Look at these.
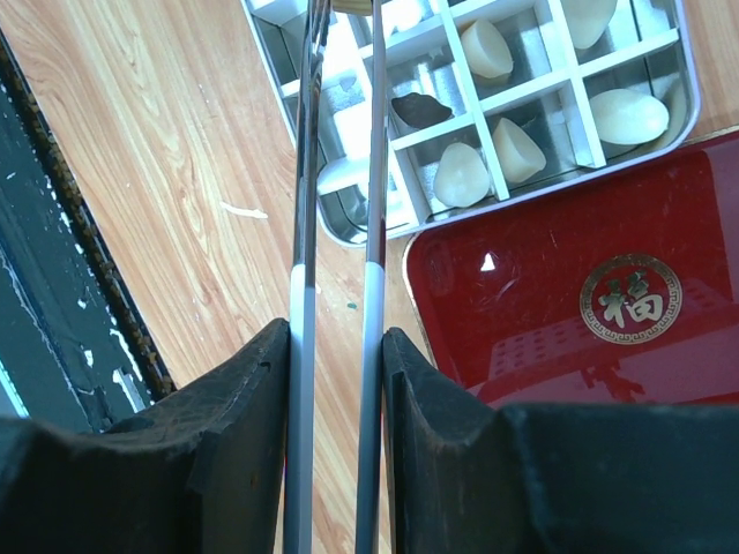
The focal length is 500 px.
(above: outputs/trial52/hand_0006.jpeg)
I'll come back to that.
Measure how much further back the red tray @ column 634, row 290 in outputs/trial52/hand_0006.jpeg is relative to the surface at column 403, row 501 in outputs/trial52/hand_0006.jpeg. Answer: 0.189 meters
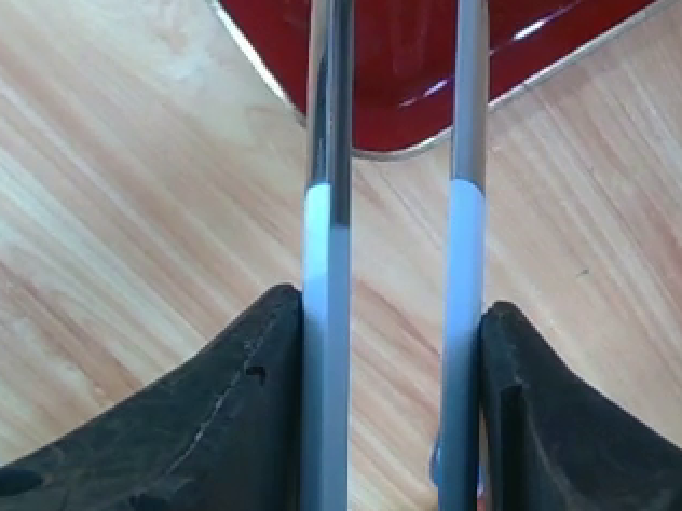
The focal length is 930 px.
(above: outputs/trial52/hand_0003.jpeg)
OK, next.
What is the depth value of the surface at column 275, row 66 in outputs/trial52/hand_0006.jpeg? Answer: 0.254 meters
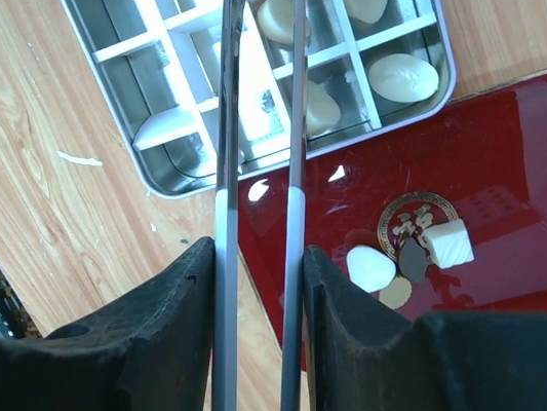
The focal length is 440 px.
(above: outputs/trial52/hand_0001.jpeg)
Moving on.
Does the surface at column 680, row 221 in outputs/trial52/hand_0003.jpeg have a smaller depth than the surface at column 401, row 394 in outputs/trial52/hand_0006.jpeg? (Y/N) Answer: N
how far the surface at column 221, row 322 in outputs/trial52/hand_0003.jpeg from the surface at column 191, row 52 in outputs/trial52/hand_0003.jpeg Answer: 0.099 meters
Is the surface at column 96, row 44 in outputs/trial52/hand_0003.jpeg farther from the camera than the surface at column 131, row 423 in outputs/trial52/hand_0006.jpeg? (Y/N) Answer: Y
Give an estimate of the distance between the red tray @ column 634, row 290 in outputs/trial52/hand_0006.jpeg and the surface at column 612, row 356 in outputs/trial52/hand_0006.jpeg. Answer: 0.043 meters
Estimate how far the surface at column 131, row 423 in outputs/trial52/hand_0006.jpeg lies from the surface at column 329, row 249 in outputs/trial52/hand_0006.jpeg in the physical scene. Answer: 0.248 meters
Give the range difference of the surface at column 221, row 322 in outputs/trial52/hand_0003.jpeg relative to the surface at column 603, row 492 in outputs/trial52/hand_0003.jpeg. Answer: 0.268 meters
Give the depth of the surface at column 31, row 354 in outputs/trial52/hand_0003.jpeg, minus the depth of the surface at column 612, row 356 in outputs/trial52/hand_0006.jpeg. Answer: 0.046 meters
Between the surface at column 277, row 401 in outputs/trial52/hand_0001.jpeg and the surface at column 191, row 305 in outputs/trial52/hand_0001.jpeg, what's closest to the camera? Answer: the surface at column 191, row 305 in outputs/trial52/hand_0001.jpeg
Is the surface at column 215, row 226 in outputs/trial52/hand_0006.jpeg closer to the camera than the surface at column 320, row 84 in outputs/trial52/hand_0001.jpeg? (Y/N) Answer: N
